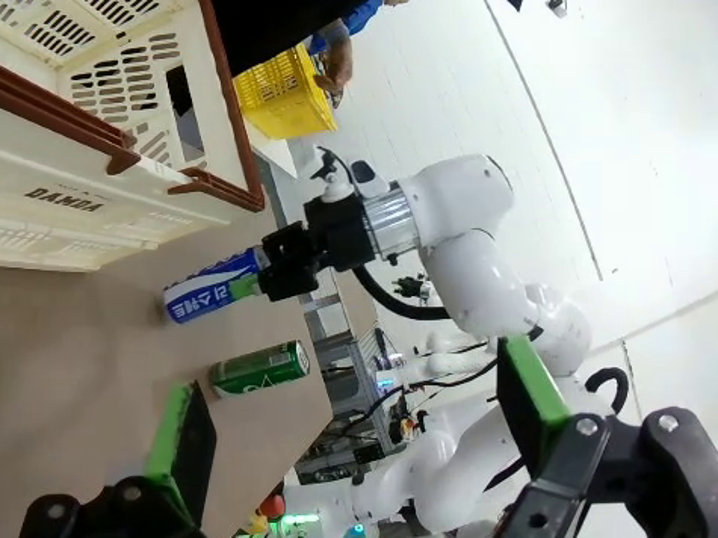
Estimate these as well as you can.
the basket seen at <280, 100> vs the blue can seen at <230, 281> closest:
The blue can
required jaw opening for the blue can seen at <230, 281>:
0.045 m
the green can seen at <271, 366> depth (from camera):
0.689 m
